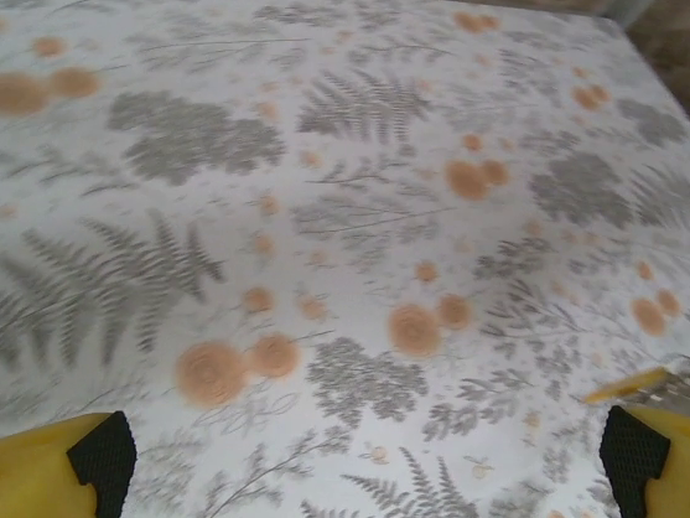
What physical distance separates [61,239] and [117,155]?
0.075 meters

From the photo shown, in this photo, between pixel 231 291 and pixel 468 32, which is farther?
pixel 468 32

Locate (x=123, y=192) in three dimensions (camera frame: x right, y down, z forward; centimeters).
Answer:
(-15.0, -4.5, 33.0)

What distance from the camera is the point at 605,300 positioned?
0.445 meters

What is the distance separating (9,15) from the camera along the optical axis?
366 millimetres

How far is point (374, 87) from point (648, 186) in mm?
358

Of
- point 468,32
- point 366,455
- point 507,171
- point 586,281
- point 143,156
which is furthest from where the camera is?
point 468,32

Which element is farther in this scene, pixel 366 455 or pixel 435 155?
pixel 435 155

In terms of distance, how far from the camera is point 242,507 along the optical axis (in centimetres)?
26.5

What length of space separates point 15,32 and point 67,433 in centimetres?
39.5

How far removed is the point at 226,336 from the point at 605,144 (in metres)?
0.511

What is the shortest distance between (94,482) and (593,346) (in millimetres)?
420

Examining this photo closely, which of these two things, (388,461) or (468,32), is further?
(468,32)

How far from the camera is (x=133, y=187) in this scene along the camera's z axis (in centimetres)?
33.4

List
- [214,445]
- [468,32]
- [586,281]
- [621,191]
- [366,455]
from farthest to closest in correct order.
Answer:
1. [468,32]
2. [621,191]
3. [586,281]
4. [366,455]
5. [214,445]

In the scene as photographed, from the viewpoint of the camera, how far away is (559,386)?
379 mm

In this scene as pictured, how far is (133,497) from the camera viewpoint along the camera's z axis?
0.251 metres

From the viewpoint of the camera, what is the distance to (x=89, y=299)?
29.0 cm

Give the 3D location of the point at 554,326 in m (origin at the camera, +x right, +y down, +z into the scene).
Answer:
(0.179, 0.058, 0.407)

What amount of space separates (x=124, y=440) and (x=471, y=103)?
1.654ft

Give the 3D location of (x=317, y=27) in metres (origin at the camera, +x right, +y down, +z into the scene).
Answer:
(-0.028, -0.235, 0.488)

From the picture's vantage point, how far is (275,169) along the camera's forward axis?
0.384 meters

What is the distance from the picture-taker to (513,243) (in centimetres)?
43.8
